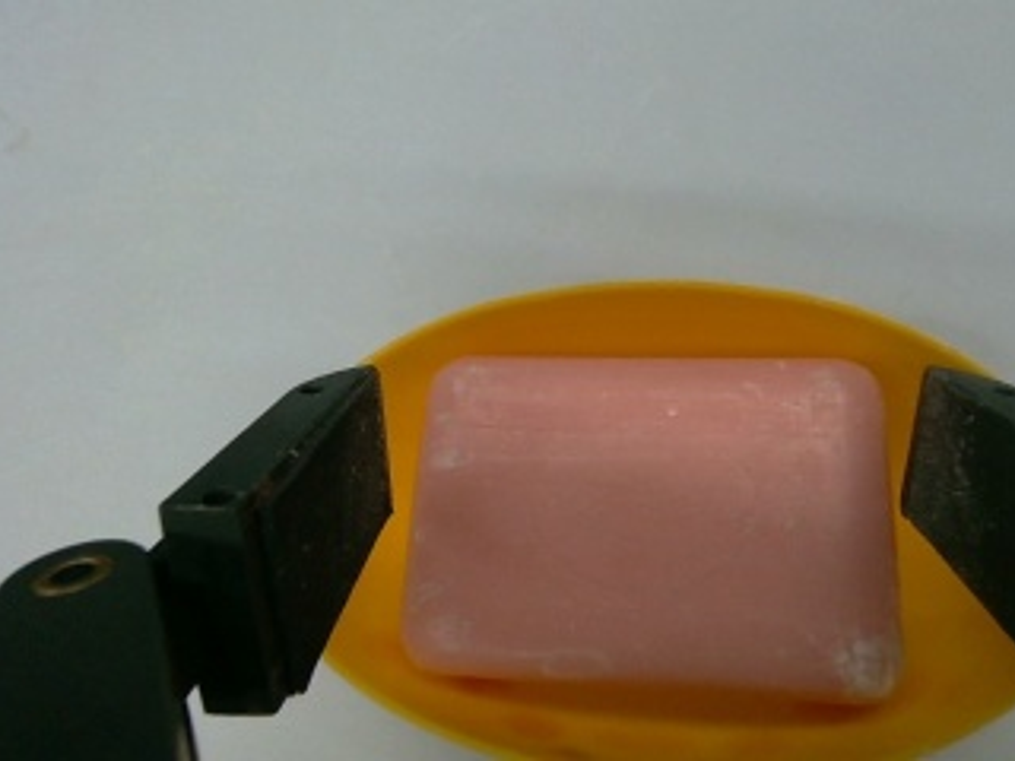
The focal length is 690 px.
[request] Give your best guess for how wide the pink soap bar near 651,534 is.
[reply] 5 centimeters
